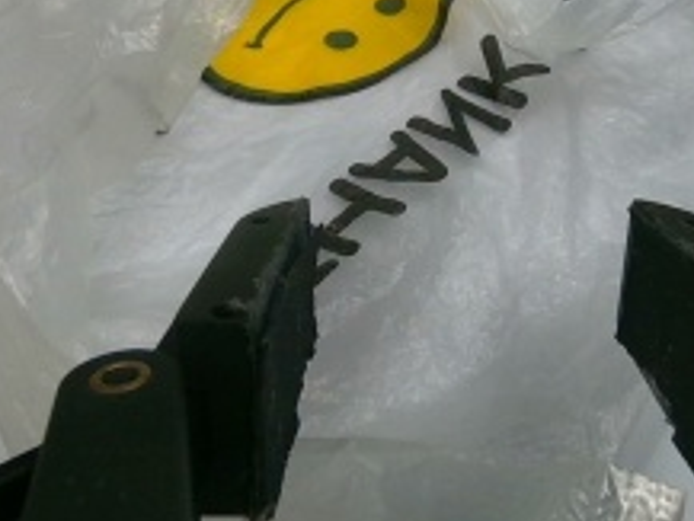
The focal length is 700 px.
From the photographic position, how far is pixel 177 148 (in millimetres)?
226

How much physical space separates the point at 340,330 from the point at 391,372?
0.018 m

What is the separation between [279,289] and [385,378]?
0.093 meters

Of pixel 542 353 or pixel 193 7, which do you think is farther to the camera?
pixel 193 7

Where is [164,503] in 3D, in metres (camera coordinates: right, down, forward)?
(-0.014, 0.019, 0.057)

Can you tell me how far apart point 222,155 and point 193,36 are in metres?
0.061

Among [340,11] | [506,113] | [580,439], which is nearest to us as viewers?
[580,439]

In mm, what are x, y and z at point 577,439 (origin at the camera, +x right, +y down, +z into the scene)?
(54, 42, 160)

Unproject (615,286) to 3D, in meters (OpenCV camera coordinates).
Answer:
(0.074, 0.007, 0.185)

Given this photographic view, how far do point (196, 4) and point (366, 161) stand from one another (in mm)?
102

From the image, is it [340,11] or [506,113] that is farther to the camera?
[340,11]

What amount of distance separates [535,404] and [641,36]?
0.508ft

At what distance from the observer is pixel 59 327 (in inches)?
7.43

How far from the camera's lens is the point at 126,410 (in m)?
0.068

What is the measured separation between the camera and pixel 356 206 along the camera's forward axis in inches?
8.13

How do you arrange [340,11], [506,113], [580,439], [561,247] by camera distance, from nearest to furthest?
[580,439] → [561,247] → [506,113] → [340,11]

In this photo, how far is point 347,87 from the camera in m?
0.239

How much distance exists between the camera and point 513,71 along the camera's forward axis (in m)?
0.238

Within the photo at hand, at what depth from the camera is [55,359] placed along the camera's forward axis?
18.3cm

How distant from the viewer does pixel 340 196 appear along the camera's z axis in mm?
209

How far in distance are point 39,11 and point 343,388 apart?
0.612ft

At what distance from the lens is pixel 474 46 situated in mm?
248
